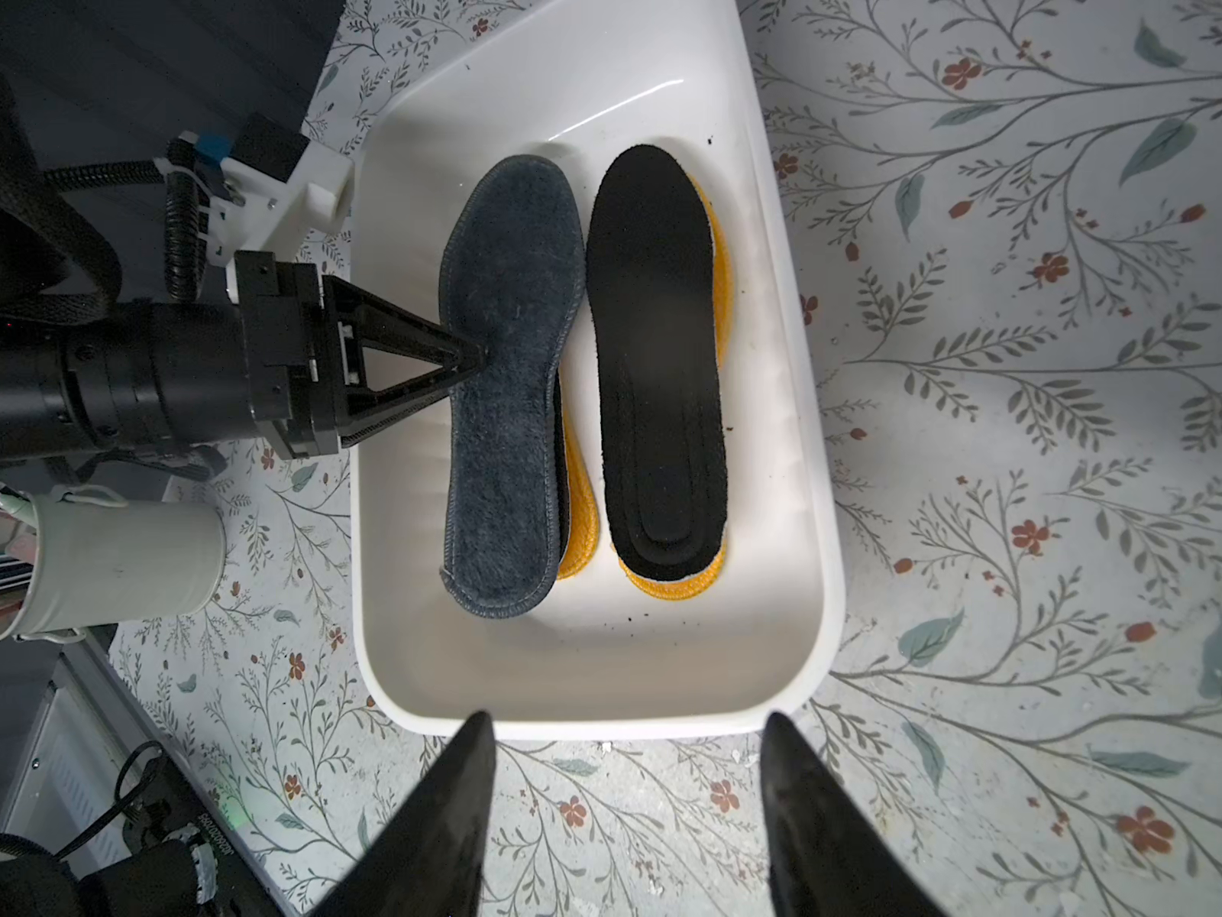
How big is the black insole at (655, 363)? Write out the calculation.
Real size ~ 23.0 cm
Endpoints: (644, 145), (667, 581)
Size in the image = sqrt((667 - 644)**2 + (581 - 145)**2) = 437 px
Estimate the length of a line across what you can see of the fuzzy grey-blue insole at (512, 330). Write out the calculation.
Real size ~ 26.6 cm
Endpoints: (512, 157), (512, 617)
Size in the image = 617 - 157 = 460 px
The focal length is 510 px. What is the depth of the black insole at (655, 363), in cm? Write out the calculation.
Distance from the camera = focal length * real size / size in the image = 510 * 23.0 / 437 = 26.8 cm
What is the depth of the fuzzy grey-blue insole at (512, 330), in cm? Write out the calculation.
Distance from the camera = focal length * real size / size in the image = 510 * 26.6 / 460 = 29.5 cm
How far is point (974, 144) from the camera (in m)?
0.253
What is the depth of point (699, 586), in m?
0.251
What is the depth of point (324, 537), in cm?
39.3
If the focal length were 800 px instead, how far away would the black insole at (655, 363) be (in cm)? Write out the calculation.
Distance from the camera = focal length * real size / size in the image = 800 * 23.0 / 437 = 42.1 cm
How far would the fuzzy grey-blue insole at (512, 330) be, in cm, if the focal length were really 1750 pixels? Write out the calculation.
Distance from the camera = focal length * real size / size in the image = 1750 * 26.6 / 460 = 101.2 cm
